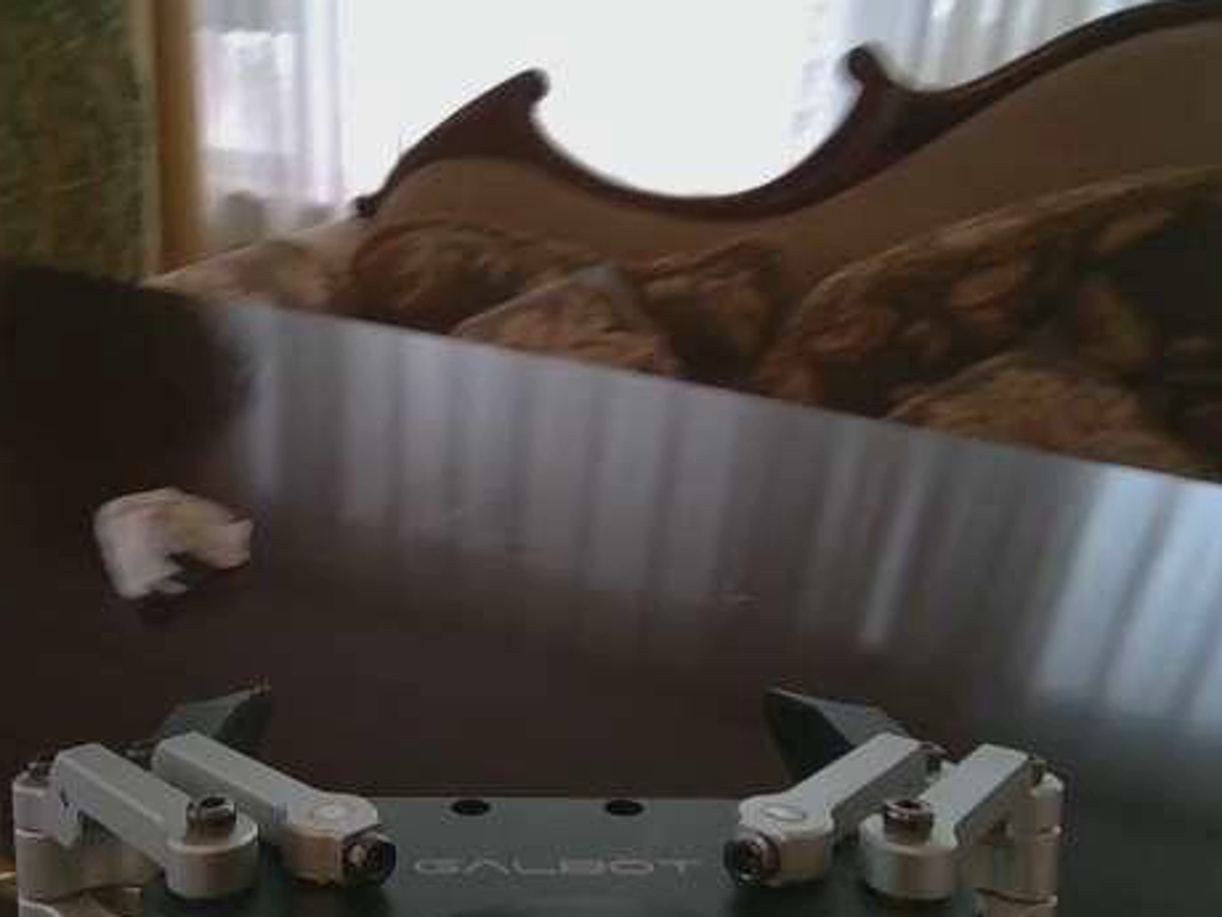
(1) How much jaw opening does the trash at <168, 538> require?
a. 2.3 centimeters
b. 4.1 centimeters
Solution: b. 4.1 centimeters
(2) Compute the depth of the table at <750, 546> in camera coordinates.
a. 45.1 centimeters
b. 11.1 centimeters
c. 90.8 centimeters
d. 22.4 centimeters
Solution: a. 45.1 centimeters
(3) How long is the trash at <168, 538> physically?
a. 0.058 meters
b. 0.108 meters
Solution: a. 0.058 meters
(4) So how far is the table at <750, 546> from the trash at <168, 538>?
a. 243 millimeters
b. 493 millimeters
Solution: a. 243 millimeters
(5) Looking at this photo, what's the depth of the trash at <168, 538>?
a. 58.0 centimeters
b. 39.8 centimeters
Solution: b. 39.8 centimeters
